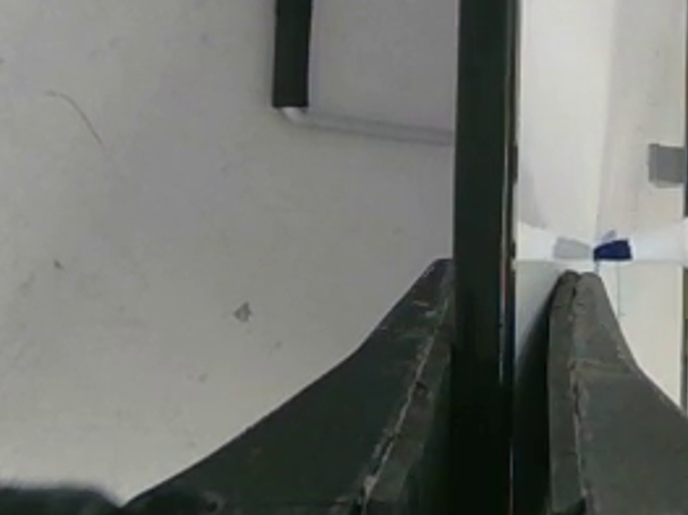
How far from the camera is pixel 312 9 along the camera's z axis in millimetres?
332

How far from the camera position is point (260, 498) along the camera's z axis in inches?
3.18

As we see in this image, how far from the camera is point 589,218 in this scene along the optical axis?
0.490ft

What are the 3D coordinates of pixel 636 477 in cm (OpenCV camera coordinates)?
(2.2, 1.6, 8.2)

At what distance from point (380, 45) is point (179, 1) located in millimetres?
64

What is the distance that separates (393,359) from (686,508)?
0.041 metres

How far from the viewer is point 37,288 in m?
0.298

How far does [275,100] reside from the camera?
327mm

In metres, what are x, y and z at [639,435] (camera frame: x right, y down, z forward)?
(0.024, 0.015, 0.091)

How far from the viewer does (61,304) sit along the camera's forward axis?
301mm

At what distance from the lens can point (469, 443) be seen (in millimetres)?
113

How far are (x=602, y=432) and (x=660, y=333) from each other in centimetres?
32.9

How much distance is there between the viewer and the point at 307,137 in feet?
1.093

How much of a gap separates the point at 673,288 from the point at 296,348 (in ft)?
0.511

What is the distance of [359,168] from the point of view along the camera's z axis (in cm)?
34.2

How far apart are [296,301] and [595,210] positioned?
0.188 meters

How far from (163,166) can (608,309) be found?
0.203m

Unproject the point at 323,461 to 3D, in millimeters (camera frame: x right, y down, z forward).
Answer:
(-1, 15, 88)
